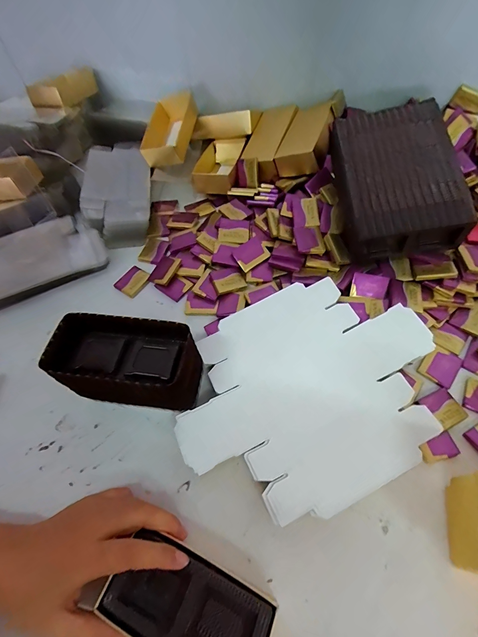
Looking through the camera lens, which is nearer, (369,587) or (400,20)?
(369,587)

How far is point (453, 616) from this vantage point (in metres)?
0.224

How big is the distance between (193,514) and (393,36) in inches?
23.15

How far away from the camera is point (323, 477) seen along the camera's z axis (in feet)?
0.830

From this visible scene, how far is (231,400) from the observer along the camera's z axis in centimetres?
29.1

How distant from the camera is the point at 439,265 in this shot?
333mm

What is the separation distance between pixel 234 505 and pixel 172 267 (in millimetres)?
267

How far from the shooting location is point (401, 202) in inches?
12.22

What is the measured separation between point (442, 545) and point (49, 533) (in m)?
0.307

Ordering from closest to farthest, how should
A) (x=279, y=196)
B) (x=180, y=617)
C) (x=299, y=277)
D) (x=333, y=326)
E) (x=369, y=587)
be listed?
1. (x=180, y=617)
2. (x=369, y=587)
3. (x=333, y=326)
4. (x=299, y=277)
5. (x=279, y=196)

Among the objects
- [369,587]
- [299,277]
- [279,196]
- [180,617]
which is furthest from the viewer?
[279,196]

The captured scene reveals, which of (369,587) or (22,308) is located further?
(22,308)

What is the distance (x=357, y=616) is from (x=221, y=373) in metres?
0.210

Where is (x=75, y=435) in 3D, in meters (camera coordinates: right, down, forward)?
(-0.161, 0.115, 0.304)

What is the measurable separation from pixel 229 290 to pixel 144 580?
0.274 metres

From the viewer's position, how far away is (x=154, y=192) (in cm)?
47.0

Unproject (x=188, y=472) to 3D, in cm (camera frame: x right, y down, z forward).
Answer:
(-4.7, 14.1, 28.3)

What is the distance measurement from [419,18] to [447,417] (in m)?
0.465

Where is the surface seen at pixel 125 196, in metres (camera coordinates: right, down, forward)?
(-0.158, -0.170, 0.429)

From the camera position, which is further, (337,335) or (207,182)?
(207,182)

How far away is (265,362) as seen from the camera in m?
0.308

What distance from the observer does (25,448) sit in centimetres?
29.9

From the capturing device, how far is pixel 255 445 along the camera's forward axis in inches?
10.63
